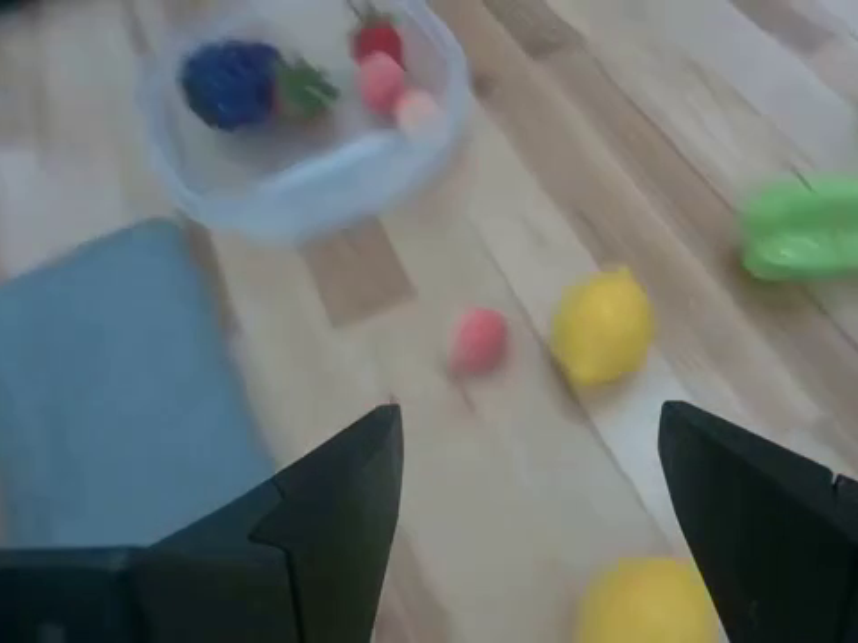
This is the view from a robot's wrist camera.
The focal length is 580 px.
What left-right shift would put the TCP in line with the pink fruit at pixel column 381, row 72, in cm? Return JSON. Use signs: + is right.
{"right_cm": -6.7}

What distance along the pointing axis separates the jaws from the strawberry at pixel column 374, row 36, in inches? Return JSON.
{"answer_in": 11.1}

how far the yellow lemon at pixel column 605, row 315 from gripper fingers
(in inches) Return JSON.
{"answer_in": 5.5}

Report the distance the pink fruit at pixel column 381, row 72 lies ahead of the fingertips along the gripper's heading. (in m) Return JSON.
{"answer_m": 0.266}

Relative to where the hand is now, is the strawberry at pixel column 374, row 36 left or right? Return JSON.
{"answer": "left"}

